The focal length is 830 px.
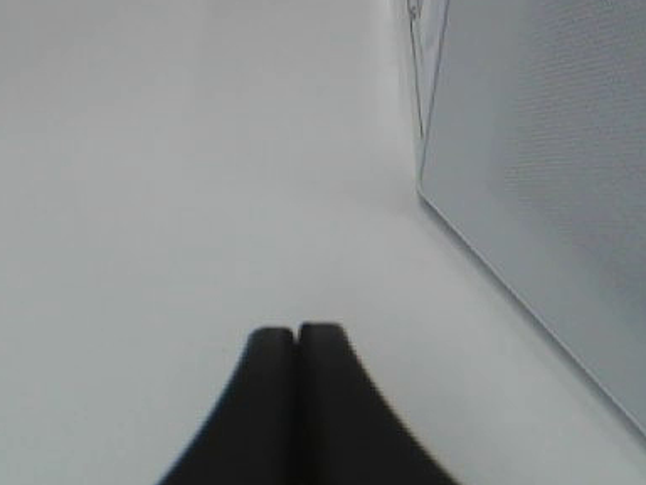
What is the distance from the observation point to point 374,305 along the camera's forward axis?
0.431m

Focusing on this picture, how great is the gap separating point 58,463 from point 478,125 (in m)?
0.244

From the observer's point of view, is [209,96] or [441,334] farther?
[209,96]

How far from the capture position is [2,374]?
1.323ft

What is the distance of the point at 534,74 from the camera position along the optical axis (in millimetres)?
337

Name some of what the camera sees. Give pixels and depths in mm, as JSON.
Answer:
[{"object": "door", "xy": [640, 189], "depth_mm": 312}]

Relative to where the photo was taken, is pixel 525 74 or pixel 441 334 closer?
pixel 525 74

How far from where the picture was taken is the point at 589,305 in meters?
0.374

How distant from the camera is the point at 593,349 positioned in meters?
0.390

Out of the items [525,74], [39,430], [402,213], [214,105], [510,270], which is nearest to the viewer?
[525,74]

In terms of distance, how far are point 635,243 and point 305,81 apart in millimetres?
271

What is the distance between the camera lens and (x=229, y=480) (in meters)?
0.081

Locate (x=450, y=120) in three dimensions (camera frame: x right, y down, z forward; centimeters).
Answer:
(6.2, -6.0, 40.6)

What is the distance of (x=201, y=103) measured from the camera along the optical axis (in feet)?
1.729

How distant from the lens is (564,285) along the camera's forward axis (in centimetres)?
38.3

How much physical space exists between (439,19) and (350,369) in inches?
11.94

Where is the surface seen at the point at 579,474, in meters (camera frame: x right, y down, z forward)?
(0.112, 0.101, 0.377)

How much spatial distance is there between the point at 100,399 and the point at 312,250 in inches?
5.28
